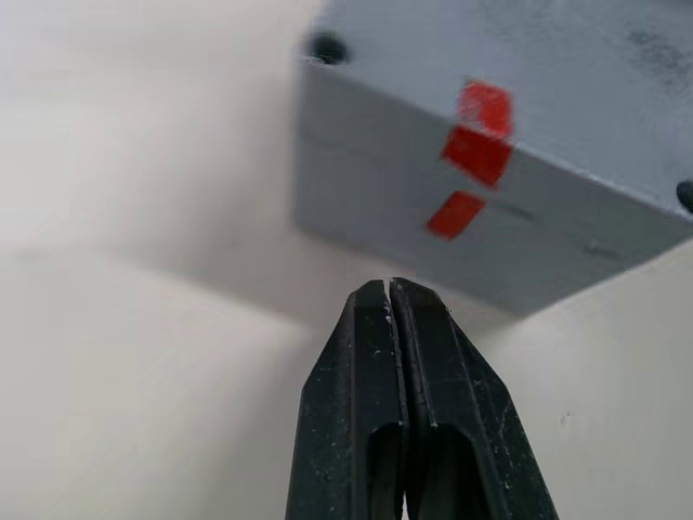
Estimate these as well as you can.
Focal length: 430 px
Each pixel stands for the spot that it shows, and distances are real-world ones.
est. distance point [370, 275] to point [534, 121]: 5.8 cm
point [534, 121] depth value: 7.4 cm
point [258, 391] ↔ point [644, 63] distance: 10.8 cm
foreground pick, point [644, 63] vs point [514, 329]: point [644, 63]
point [370, 275] z distance from camera: 11.7 cm
estimated depth of point [258, 391]: 10.0 cm
point [162, 286] depth from viewpoint: 10.8 cm
line length point [514, 329] to point [162, 286]: 9.5 cm
